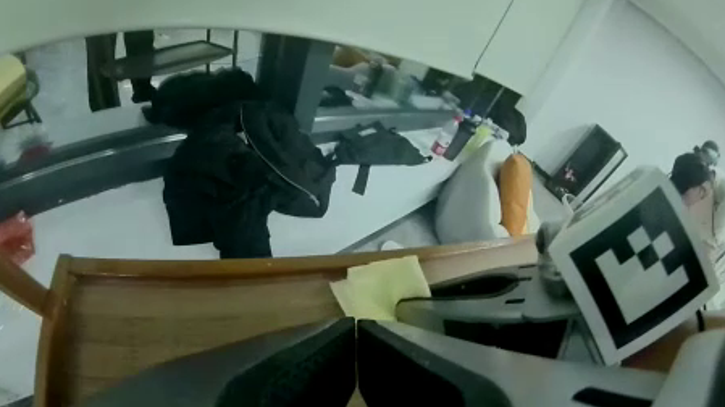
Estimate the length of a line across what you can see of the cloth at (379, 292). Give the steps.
Real size ≈ 7.1 cm
Edge pixels: (337, 304), (425, 280)
Size in pixels = sqrt((425 - 337)^2 + (304 - 280)^2) = 91 px
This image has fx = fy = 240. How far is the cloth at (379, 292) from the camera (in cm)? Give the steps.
Depth = focal length * real size / size in pixels = 240 * 7.1 / 91 = 18.7 cm
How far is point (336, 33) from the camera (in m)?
0.46
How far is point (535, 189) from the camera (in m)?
2.48
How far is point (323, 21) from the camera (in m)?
0.43
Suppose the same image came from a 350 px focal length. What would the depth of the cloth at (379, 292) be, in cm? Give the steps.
Depth = focal length * real size / size in pixels = 350 * 7.1 / 91 = 27.3 cm
